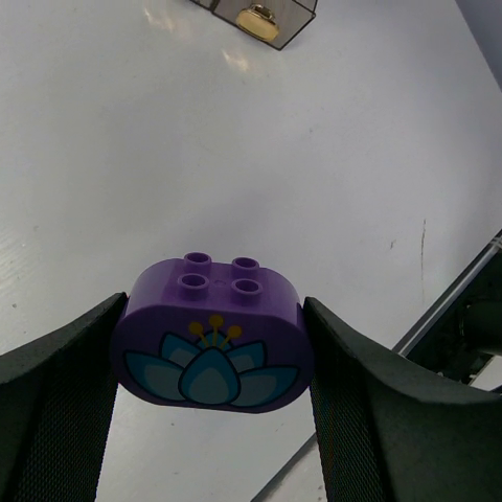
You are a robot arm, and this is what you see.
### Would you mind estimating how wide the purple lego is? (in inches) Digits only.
2.1

